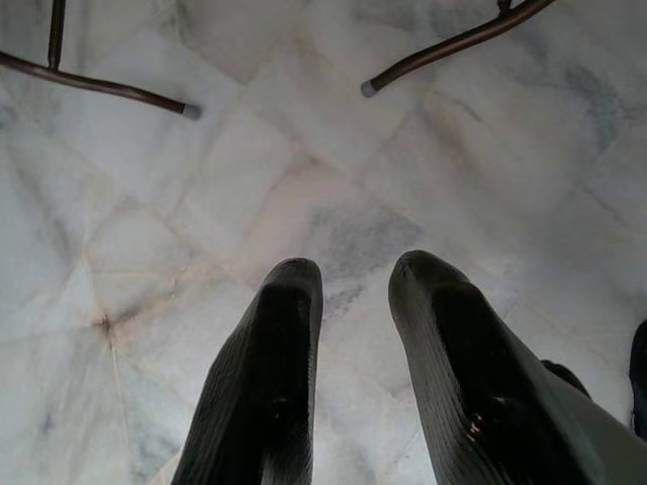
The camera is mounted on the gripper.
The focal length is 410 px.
> Work out how far the floor @ x=334, y=192 is from the camera's viewpoint.
0.714 m
> Work out how far the spot at pixel x=77, y=230 is from the camera's viewpoint.
0.812 m
> Work out how far the spot at pixel x=111, y=200 is from the camera's viewpoint.
0.805 m
> Work out how far the spot at pixel x=55, y=321 is from the camera's viewpoint.
0.802 m
> Work out how far the spot at pixel x=448, y=160 is from the camera's viewpoint.
0.683 m
> Work out how far the spot at pixel x=226, y=270 is from the camera's viewpoint.
0.737 m
